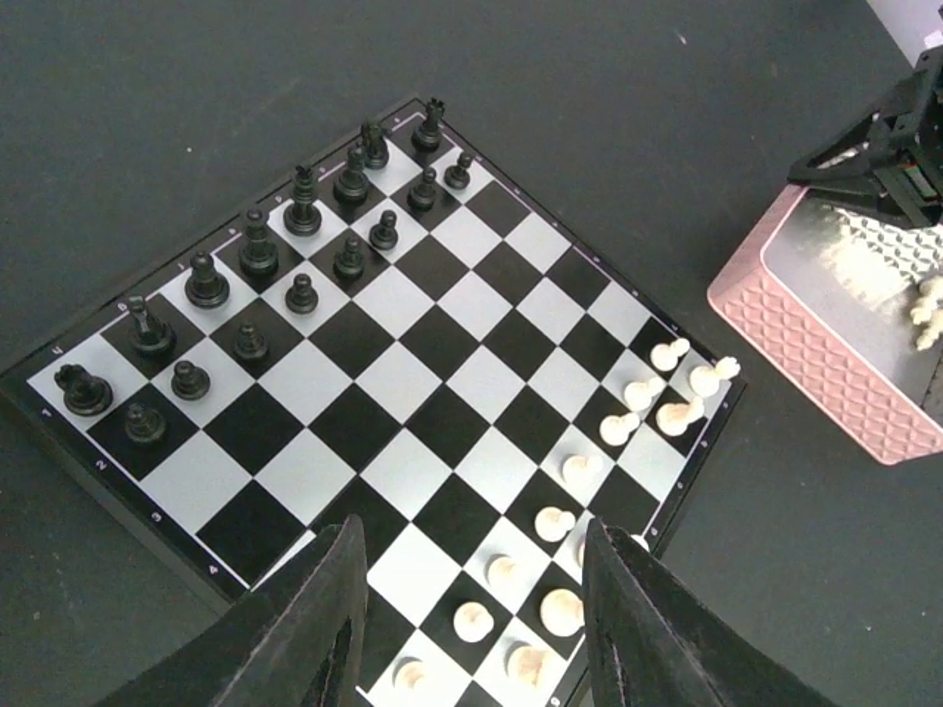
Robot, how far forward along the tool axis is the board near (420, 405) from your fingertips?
Approx. 0.174m.
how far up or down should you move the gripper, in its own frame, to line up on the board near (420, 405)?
Down 0.073m.
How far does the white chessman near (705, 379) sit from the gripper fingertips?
Approx. 0.275m.
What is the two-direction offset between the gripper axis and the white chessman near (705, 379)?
Right 0.131m, down 0.085m.
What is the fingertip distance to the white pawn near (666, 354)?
Approx. 0.264m.
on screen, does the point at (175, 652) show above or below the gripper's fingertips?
Below.
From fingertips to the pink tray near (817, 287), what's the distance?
Approx. 0.424m.
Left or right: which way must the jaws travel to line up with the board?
Left.
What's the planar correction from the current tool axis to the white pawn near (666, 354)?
Right 0.107m, down 0.071m.
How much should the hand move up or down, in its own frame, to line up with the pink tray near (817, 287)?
Down 0.065m.
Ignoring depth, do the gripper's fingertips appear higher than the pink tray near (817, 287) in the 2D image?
No.
